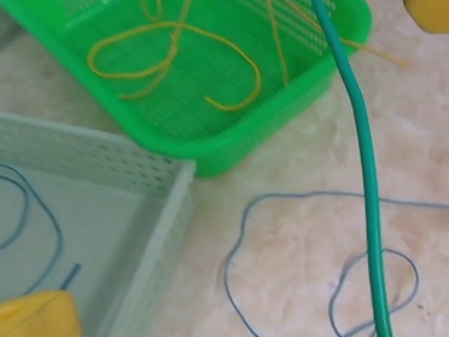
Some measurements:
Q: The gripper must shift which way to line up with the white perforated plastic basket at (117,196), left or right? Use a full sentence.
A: The side of the gripper that the white perforated plastic basket at (117,196) is on is the left.
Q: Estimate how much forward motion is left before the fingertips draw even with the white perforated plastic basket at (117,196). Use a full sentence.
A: Along the tool axis, the white perforated plastic basket at (117,196) sits beyond the tool tip by 31.4 cm.
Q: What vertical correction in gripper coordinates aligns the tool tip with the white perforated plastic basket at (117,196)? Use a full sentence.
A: The gripper's vertical error to the white perforated plastic basket at (117,196), expressed in its own frame, is 17.0 cm down.
